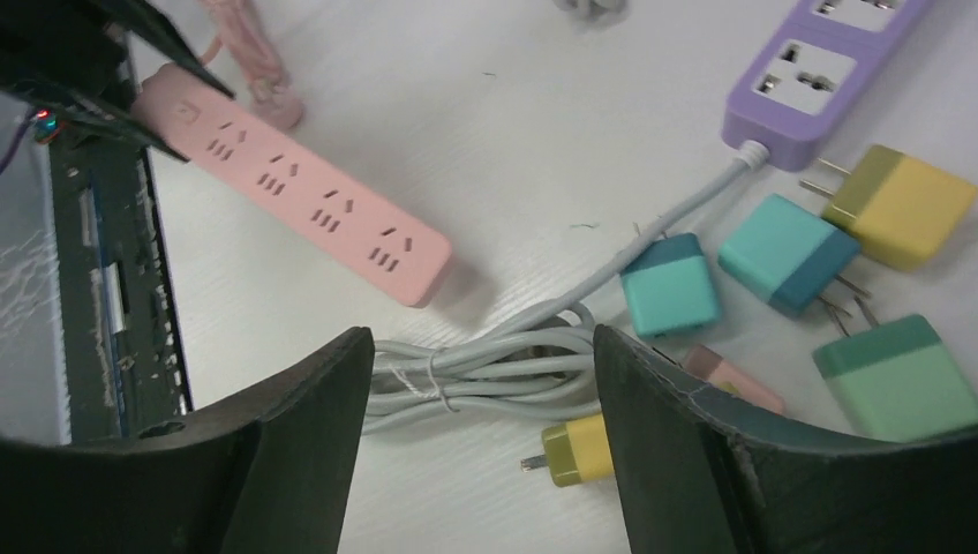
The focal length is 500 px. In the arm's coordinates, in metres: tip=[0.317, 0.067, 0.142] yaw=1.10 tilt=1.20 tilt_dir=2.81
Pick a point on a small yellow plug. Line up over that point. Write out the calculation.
Small yellow plug: pixel (581, 451)
Going straight down, the gripper lands at: (549, 369)
Offset right in the picture ~ 0.013 m
Offset up in the picture ~ -0.037 m
Picture right, in the arm's axes = (cos(yaw), sin(yaw)) = (cos(1.10), sin(1.10)) = (0.454, 0.891)
Picture up, in the arm's axes = (-sin(yaw), cos(yaw)) = (-0.891, 0.454)
Move = offset right * picture right + offset up * picture up = 0.013 * (0.454, 0.891) + (-0.037) * (-0.891, 0.454) = (0.039, -0.005) m
Goal = tip + move = (0.317, 0.067) + (0.039, -0.005) = (0.356, 0.062) m
Distance to move = sqrt(0.039**2 + (-0.005)**2) = 0.039 m
Lined up to begin with (within 0.02 m)? 0.039 >= 0.02, so no
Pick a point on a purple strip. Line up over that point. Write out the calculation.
Purple strip: pixel (825, 69)
Going straight down, the gripper lands at: (549, 369)
Offset right in the picture ~ 0.139 m
Offset up in the picture ~ 0.139 m
Picture right, in the arm's axes = (cos(yaw), sin(yaw)) = (cos(1.10), sin(1.10)) = (0.454, 0.891)
Picture up, in the arm's axes = (-sin(yaw), cos(yaw)) = (-0.891, 0.454)
Move = offset right * picture right + offset up * picture up = 0.139 * (0.454, 0.891) + 0.139 * (-0.891, 0.454) = (-0.061, 0.187) m
Goal = tip + move = (0.317, 0.067) + (-0.061, 0.187) = (0.256, 0.254) m
Distance to move = sqrt((-0.061)**2 + 0.187**2) = 0.197 m
Lined up to begin with (within 0.02 m)? 0.197 >= 0.02, so no
